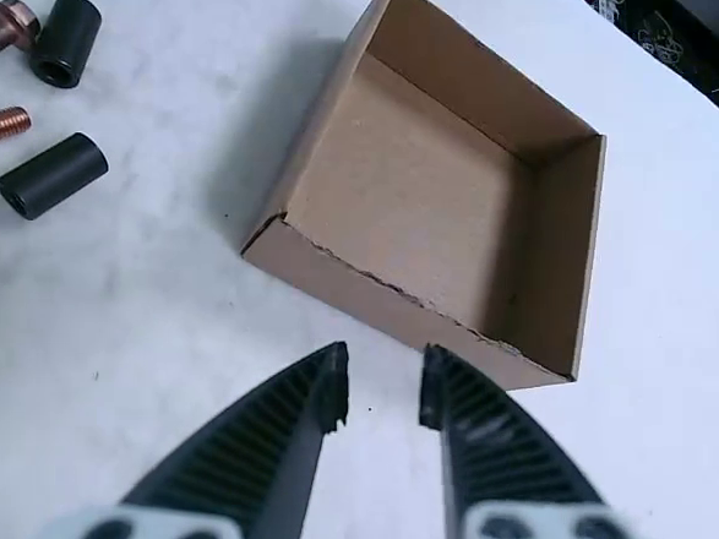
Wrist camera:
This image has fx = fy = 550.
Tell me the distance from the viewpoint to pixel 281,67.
289 mm
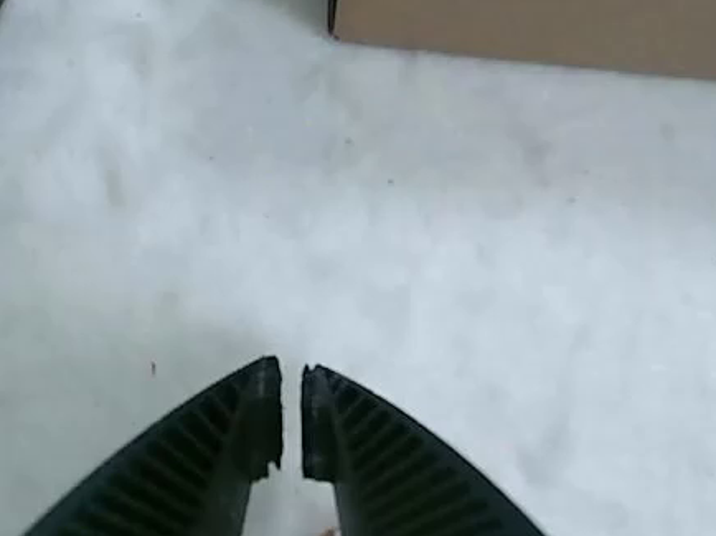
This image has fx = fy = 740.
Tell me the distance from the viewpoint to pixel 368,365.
165 mm
